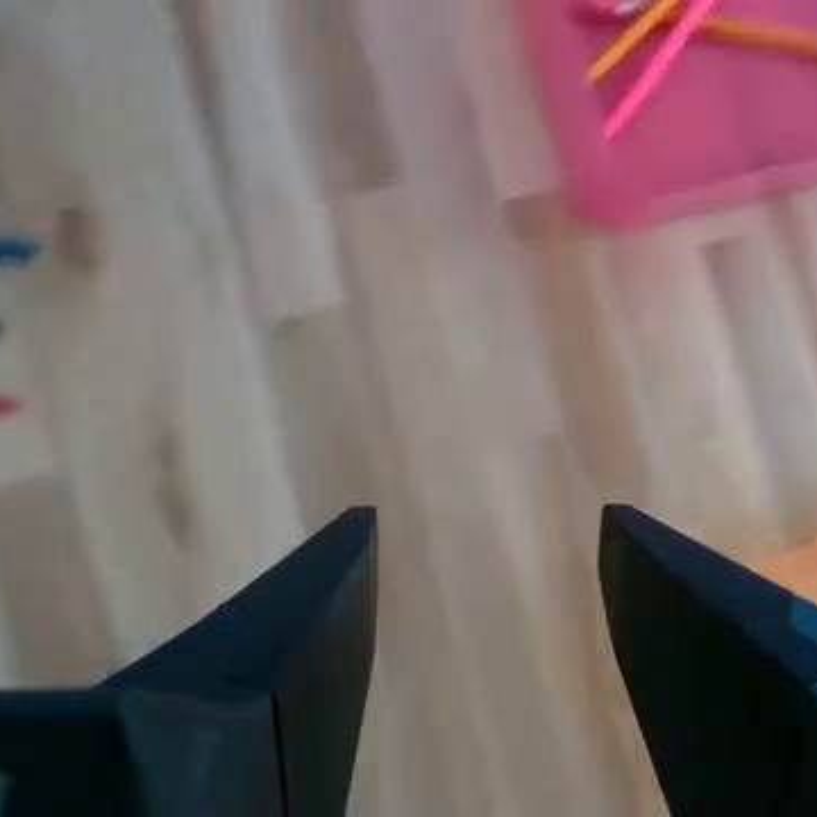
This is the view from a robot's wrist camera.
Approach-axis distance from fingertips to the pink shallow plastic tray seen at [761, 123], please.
12in in the pointing direction.
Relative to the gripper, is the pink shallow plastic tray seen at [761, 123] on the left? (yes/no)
No.
